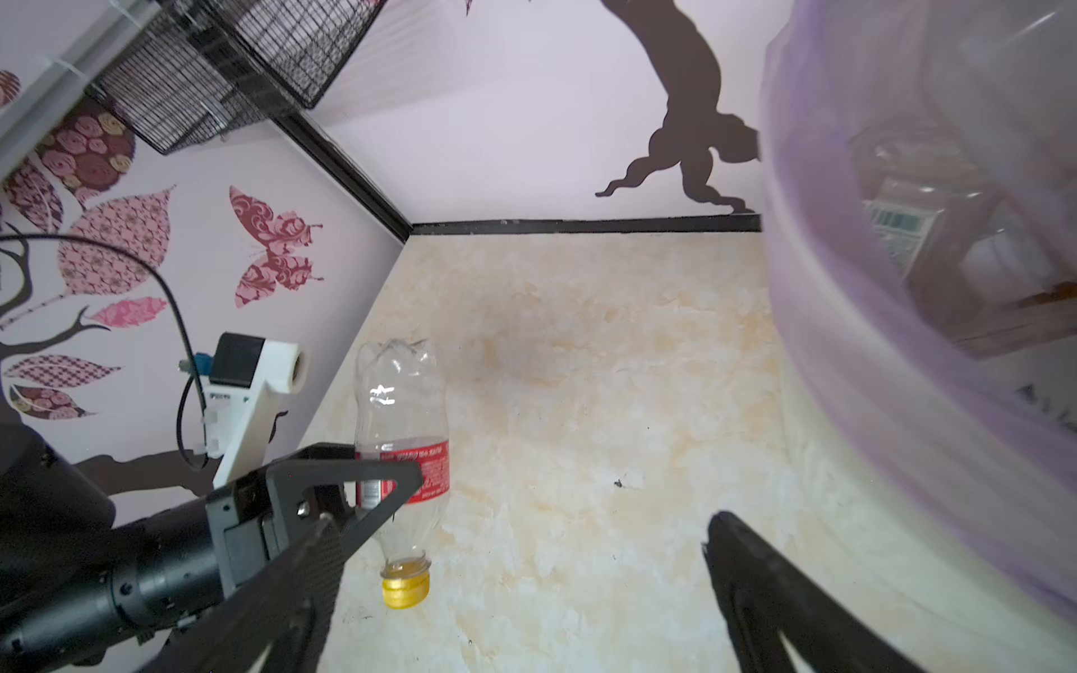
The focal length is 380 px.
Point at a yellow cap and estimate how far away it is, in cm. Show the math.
Pixel: (406, 584)
Edge pixels: (383, 596), (429, 586)
Apparent size = sqrt((429 - 383)^2 + (596 - 586)^2) = 47 px
Real size: about 2.4 cm
Depth = focal length * real size / apparent size = 380 * 2.4 / 47 = 19.4 cm
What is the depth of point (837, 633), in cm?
6.0
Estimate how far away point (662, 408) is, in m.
0.387
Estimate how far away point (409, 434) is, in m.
0.246
